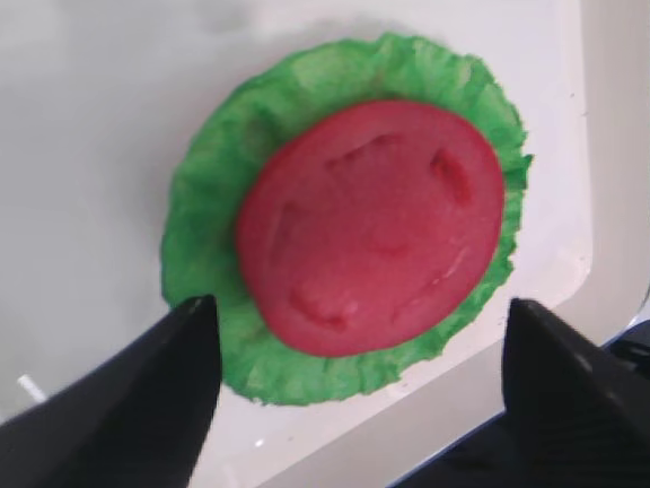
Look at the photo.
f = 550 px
The fingertips would draw level with the tomato slice seen at <369, 223> after a forward move of 1.4 in.
The left-right offset of the tomato slice seen at <369, 223> with respect to the end effector is 0.1 in right.
